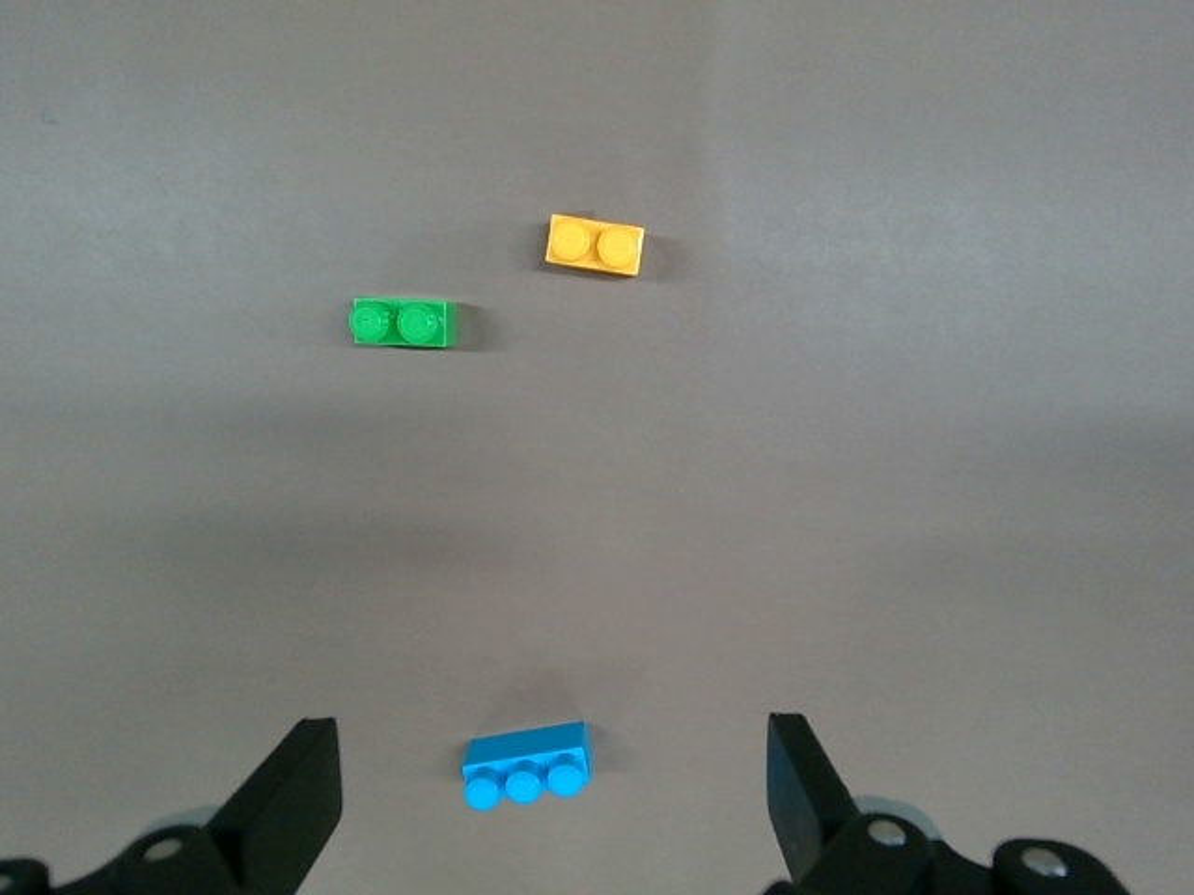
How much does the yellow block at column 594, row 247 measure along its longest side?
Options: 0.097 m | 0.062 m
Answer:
0.062 m
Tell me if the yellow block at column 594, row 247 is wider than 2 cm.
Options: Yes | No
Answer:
Yes
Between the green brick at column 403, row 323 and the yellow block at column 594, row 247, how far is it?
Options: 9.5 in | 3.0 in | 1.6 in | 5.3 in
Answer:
5.3 in
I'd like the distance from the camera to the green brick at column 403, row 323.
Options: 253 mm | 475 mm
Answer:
475 mm
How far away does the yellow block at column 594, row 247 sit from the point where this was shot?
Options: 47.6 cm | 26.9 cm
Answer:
47.6 cm
